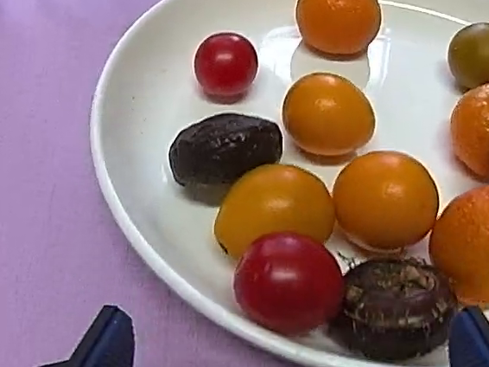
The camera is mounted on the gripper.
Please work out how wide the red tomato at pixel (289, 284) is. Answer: I'd say 3.2 centimeters.
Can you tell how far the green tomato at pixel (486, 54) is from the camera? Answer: Estimated at 25.1 centimeters.
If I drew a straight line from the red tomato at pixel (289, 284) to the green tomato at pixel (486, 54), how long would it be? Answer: Best guess: 17.2 centimeters.
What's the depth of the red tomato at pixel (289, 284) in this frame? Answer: I'd say 14.7 centimeters.
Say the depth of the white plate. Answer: It's about 23.7 centimeters away.
